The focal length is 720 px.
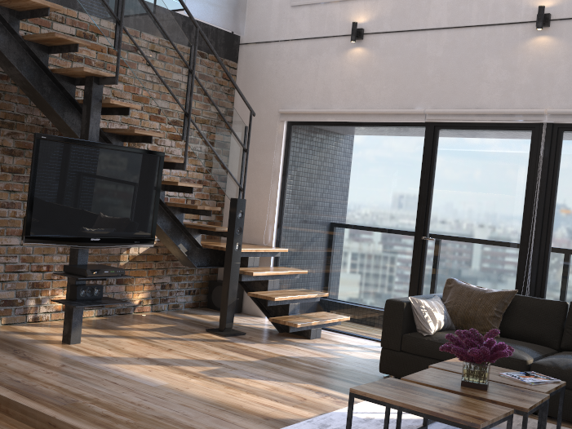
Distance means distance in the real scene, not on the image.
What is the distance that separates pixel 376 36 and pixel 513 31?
129 cm

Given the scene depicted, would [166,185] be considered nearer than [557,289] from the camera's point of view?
No

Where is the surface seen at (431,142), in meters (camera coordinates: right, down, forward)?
(1.30, -0.65, 6.54)

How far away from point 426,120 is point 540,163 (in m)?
1.09

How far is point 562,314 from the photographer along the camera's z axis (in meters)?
5.33

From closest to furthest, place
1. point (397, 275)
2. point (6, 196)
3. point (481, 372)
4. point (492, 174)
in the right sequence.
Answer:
point (481, 372) < point (6, 196) < point (492, 174) < point (397, 275)

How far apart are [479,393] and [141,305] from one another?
4.09 m

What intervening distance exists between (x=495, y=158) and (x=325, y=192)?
5.60 feet

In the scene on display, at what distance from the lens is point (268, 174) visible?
752cm

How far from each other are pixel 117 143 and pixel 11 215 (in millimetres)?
1031

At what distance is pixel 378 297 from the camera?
680 centimetres

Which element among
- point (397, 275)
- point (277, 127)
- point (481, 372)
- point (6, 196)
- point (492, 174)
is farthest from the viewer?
point (277, 127)

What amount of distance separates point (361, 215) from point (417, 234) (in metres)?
0.62

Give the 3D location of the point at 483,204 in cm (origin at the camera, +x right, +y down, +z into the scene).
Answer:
(169, -9, 628)

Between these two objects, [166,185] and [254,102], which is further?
[254,102]

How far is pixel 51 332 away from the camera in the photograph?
5.69 meters

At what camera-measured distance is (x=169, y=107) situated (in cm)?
572

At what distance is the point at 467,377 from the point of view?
3.76 m

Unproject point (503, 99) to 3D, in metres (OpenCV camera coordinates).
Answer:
(1.81, -0.96, 6.13)

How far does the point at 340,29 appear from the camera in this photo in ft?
23.3

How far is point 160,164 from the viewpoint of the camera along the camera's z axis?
5.69 meters

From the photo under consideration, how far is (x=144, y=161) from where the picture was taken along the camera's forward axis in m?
5.56

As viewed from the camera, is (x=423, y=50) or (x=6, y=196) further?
(x=423, y=50)
